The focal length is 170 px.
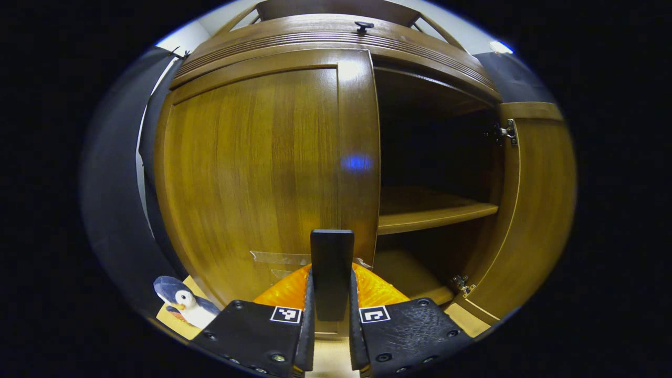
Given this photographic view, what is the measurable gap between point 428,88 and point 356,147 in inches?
6.76

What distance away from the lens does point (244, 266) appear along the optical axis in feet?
0.538

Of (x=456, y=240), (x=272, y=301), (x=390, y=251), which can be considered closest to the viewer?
(x=272, y=301)

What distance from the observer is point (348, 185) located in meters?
0.138

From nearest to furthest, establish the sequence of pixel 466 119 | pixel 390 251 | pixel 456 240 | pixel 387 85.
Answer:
pixel 387 85 < pixel 466 119 < pixel 456 240 < pixel 390 251

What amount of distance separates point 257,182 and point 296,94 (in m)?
0.099

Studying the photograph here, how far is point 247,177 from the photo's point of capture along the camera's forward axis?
14.1 centimetres

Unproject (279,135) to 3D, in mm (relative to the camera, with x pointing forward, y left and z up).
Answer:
(135, 48, 56)

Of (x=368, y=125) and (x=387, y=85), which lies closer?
(x=368, y=125)

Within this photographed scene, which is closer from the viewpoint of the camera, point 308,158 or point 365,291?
point 365,291

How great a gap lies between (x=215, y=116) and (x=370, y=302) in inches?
8.49

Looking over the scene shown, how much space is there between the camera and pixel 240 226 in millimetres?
151

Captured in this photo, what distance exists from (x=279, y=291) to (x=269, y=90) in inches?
7.31

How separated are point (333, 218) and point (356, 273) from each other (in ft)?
0.200

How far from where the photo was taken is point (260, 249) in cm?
15.9

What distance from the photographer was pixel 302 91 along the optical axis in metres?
0.126

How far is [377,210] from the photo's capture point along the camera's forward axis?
5.49 inches

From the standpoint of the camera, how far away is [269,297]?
2.99 inches

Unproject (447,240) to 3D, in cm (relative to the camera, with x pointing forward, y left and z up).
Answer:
(33.0, -27.7, -13.9)

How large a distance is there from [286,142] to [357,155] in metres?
0.062

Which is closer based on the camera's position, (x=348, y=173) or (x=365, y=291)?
(x=365, y=291)

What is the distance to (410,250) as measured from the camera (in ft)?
1.600

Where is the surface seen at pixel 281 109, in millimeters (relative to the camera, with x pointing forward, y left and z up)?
(129, 47, 82)
